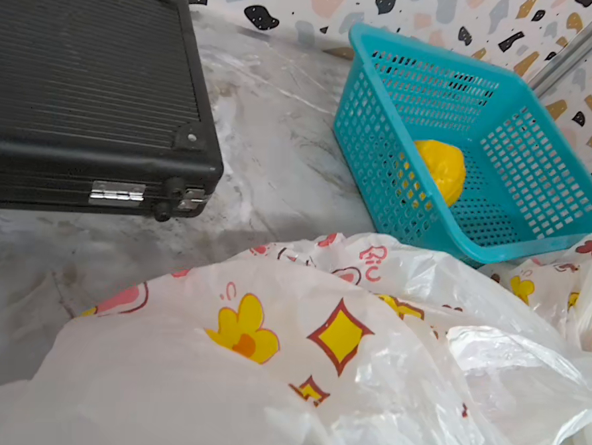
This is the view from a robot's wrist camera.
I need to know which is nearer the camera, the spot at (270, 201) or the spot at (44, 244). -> The spot at (44, 244)
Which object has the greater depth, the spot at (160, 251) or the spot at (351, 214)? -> The spot at (351, 214)
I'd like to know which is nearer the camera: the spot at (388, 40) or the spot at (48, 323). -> The spot at (48, 323)
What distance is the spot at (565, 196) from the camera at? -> 0.566 m
